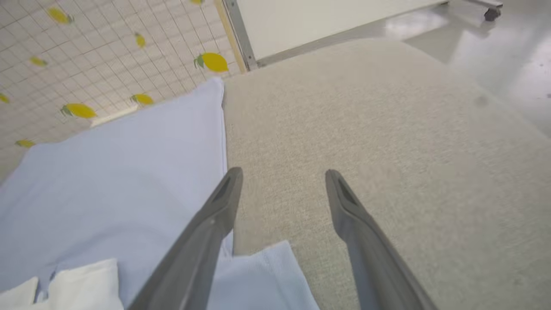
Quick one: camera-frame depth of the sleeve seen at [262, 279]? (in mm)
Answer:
164 mm.
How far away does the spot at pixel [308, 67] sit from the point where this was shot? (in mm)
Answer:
353 mm.
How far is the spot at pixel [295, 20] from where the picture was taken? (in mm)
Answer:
955 mm.
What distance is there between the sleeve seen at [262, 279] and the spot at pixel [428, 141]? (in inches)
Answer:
8.1 in.
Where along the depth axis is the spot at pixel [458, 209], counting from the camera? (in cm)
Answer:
17.1 cm.
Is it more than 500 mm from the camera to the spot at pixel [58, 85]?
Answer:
Yes.
